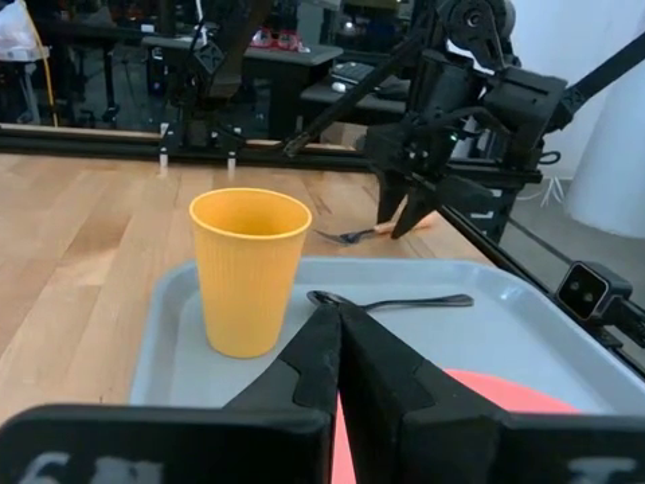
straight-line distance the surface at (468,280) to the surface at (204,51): 489 mm
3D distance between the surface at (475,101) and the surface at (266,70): 721 mm
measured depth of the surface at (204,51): 633 mm
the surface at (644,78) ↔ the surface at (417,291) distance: 3087 mm
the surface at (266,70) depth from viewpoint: 1072 mm
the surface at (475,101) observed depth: 476 mm
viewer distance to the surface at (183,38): 1110 mm
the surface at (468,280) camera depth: 455 mm
